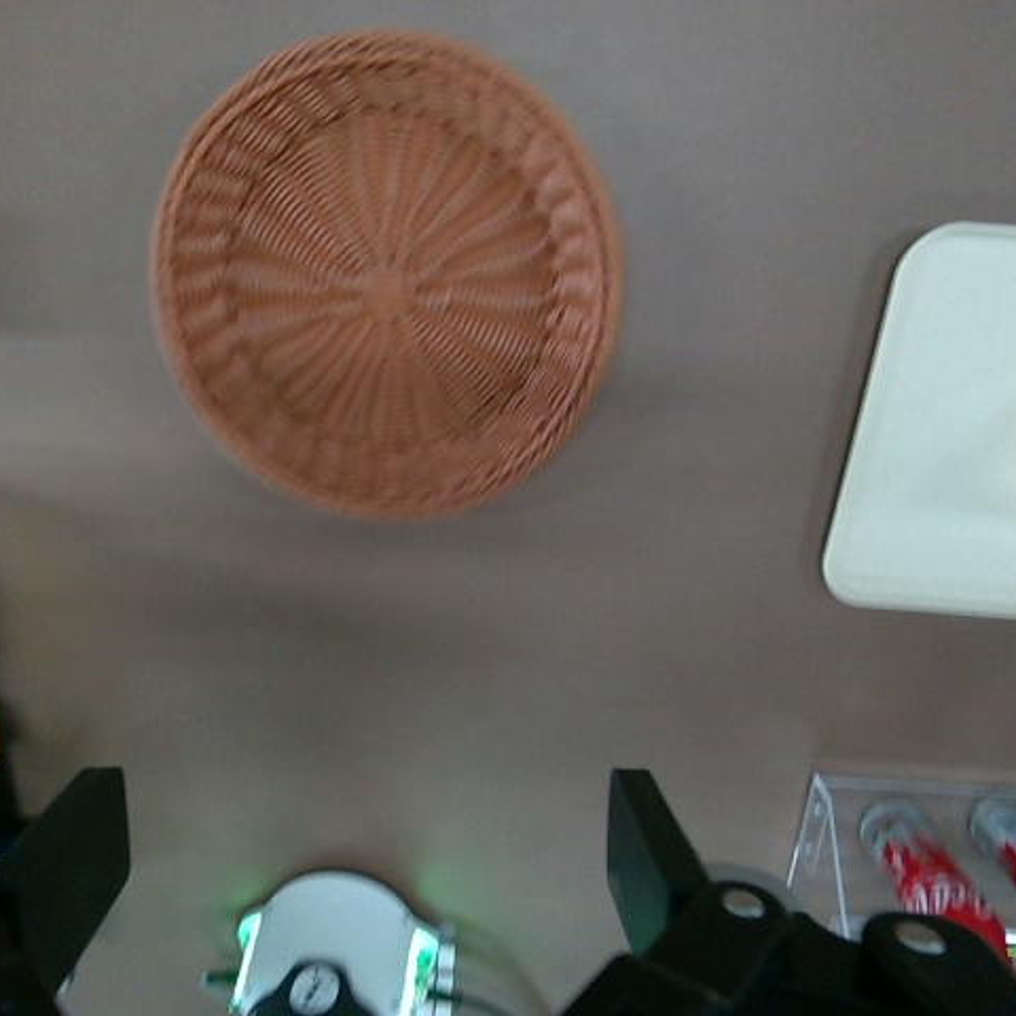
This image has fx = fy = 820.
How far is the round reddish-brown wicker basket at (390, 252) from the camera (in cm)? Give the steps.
Physical size: about 29.0 cm
Edges: (226, 96), (550, 451)
Size in the image = sqrt((550 - 226)^2 + (451 - 96)^2) = 481 px
Depth = focal length * physical size / size in the image = 820 * 29.0 / 481 = 49.4 cm
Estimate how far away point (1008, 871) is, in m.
0.629
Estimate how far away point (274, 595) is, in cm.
65.0
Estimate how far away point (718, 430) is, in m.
0.576
